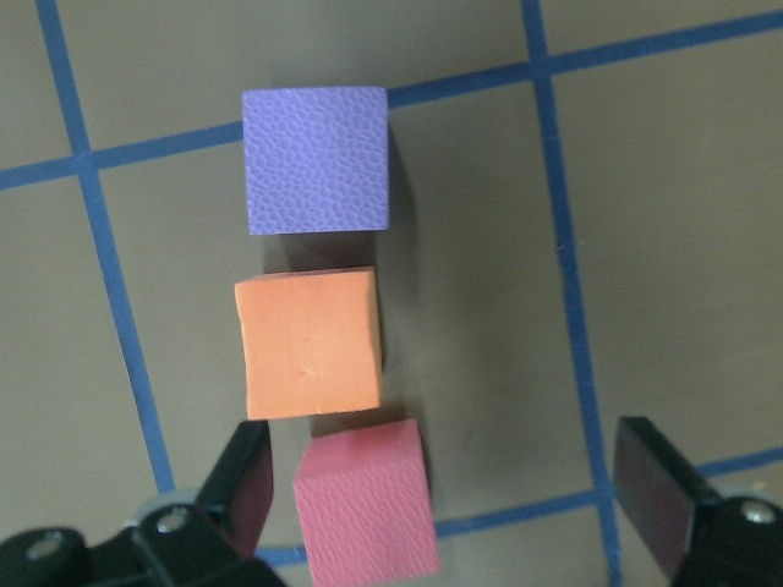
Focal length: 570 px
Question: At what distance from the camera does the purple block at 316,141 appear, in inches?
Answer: 9.4 inches.

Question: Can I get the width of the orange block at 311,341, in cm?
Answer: 5.8 centimeters.

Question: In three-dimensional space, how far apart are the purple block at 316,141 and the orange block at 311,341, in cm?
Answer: 8.5 centimeters.

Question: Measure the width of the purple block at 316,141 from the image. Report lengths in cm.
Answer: 5.9 centimeters.

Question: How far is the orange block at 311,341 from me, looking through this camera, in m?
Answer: 0.247 meters.

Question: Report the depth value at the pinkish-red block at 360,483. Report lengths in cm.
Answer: 26.0 centimeters.

